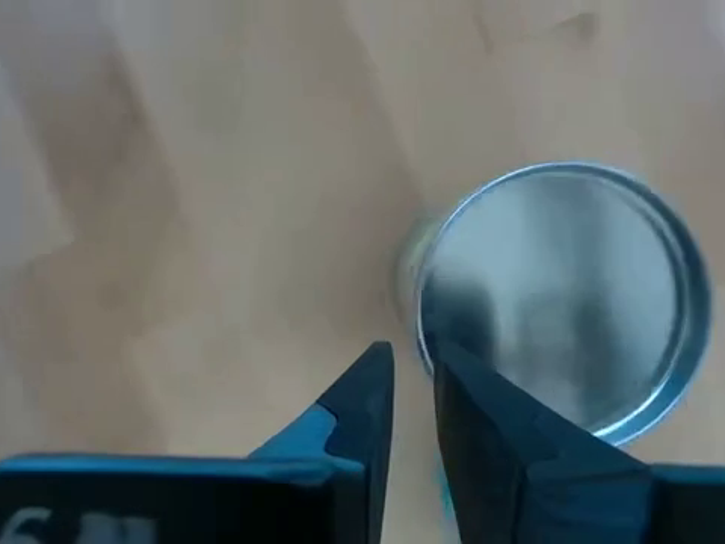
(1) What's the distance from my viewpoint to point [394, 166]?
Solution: Looks like 206 mm.
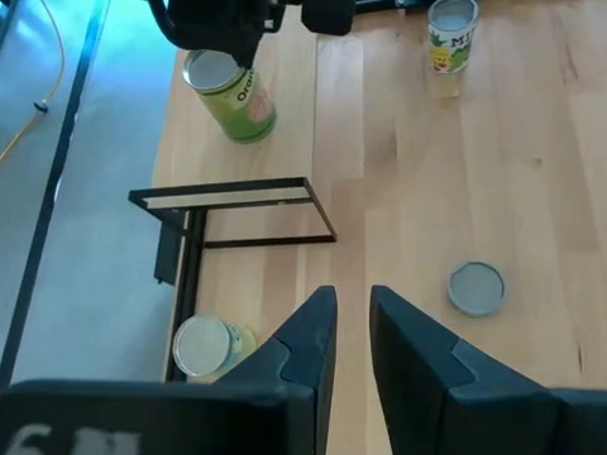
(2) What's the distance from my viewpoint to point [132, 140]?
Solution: Looks like 1874 mm.
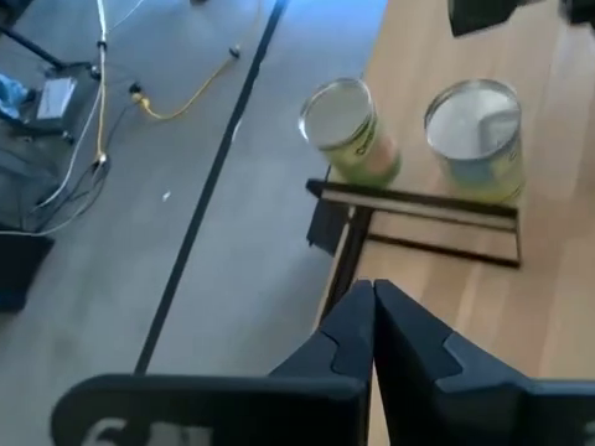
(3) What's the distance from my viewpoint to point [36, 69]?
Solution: Looks like 3173 mm.
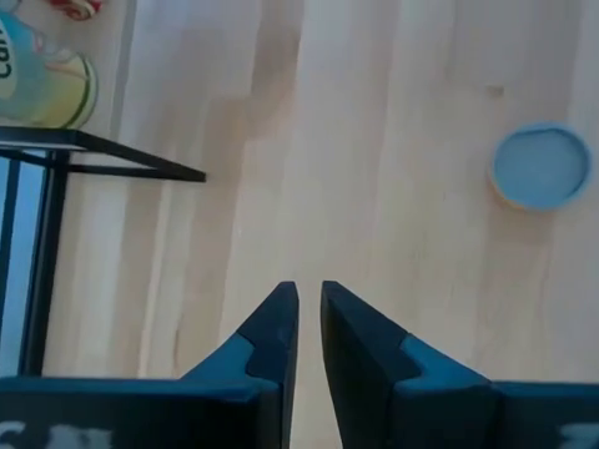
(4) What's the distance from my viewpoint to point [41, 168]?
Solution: Looks like 481 mm.
